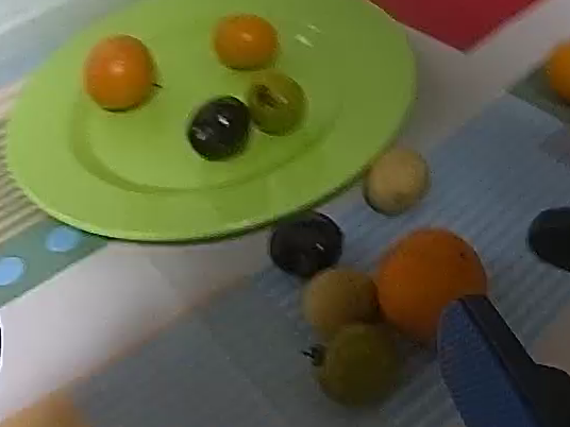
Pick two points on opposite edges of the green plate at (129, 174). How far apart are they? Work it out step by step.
Actual span ≈ 21.4 cm
Edge pixels: (12, 175), (408, 43)
Span in pixels = √((408 - 12)² + (175 - 43)²) = 417 px
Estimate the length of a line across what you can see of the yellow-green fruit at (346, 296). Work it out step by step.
Actual span ≈ 2.7 cm
Edge pixels: (303, 314), (374, 285)
Span in pixels = √((374 - 303)² + (314 - 285)²) = 77 px
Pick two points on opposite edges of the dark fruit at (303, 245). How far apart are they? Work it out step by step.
Actual span ≈ 2.9 cm
Edge pixels: (273, 261), (339, 227)
Span in pixels = √((339 - 273)² + (261 - 227)²) = 74 px
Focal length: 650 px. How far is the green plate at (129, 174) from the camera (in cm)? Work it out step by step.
Distance = focal length × actual span / span in pixels = 650 × 21.4 / 417 = 33.4 cm
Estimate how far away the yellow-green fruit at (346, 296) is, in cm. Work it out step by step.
Distance = focal length × actual span / span in pixels = 650 × 2.7 / 77 = 22.8 cm
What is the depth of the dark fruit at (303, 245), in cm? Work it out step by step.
Distance = focal length × actual span / span in pixels = 650 × 2.9 / 74 = 25.5 cm
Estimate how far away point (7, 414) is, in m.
0.23
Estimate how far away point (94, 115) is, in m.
0.36
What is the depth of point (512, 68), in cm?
33.0
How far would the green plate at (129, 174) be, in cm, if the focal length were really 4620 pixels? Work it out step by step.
Distance = focal length × actual span / span in pixels = 4620 × 21.4 / 417 = 237.1 cm
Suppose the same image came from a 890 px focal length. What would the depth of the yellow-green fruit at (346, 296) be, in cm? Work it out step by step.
Distance = focal length × actual span / span in pixels = 890 × 2.7 / 77 = 31.2 cm
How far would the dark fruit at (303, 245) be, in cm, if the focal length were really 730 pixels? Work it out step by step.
Distance = focal length × actual span / span in pixels = 730 × 2.9 / 74 = 28.6 cm
